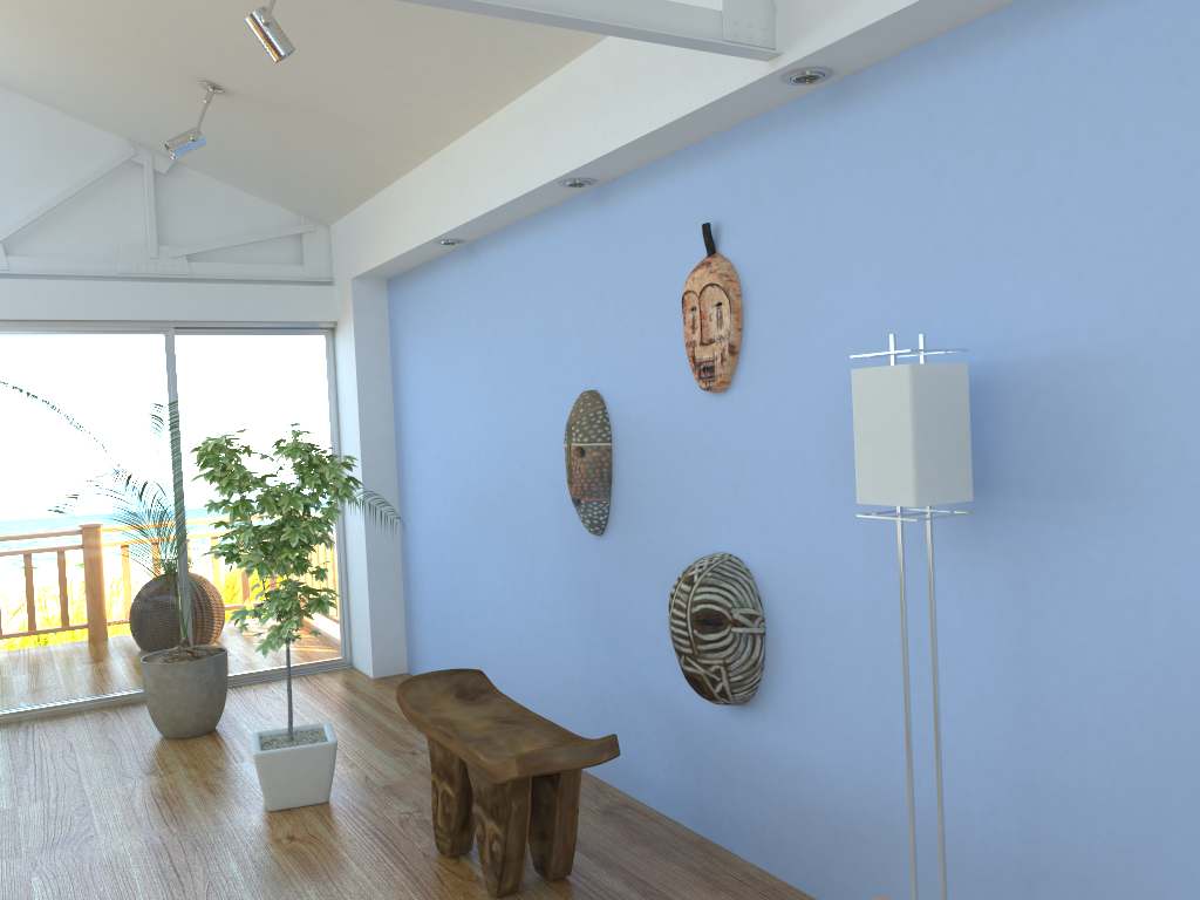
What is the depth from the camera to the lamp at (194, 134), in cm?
446.1
